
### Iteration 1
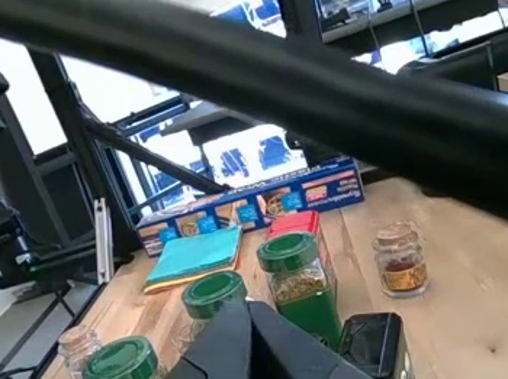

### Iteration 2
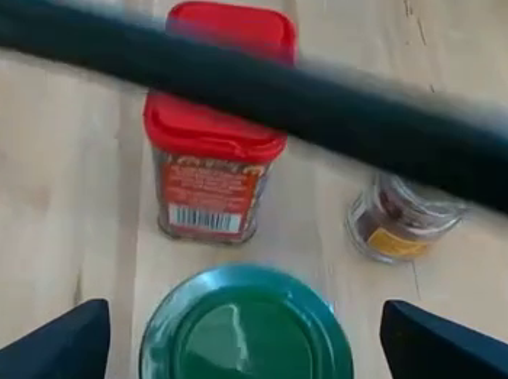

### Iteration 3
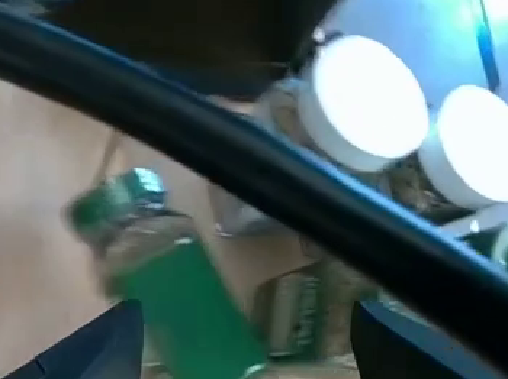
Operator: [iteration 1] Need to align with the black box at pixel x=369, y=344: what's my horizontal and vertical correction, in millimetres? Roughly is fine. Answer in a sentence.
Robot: In the wrist camera view, aligning the jaws with the black box at pixel x=369, y=344 takes a move of 79 millimetres to the right and 88 millimetres down.
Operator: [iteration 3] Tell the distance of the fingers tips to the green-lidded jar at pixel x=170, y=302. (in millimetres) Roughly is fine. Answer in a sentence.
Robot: The straight-line distance between the gripper tips and the green-lidded jar at pixel x=170, y=302 is 77 millimetres.
